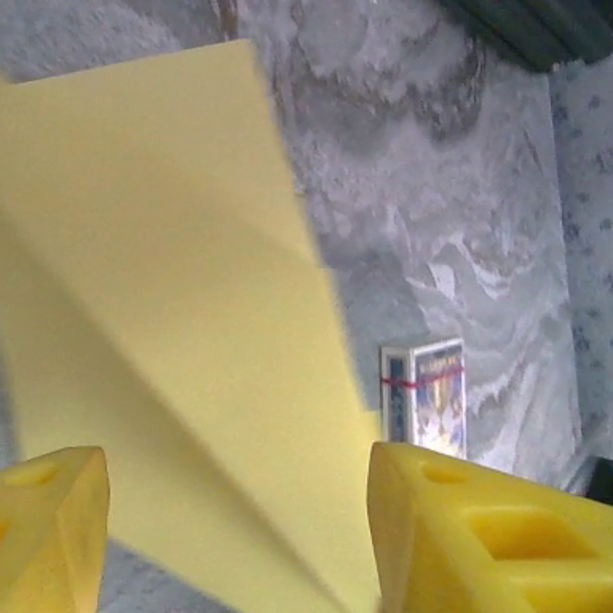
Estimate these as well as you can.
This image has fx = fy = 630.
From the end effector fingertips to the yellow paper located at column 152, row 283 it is 6.3cm.
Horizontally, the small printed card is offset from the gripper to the right.
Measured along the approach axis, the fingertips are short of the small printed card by 19.7cm.
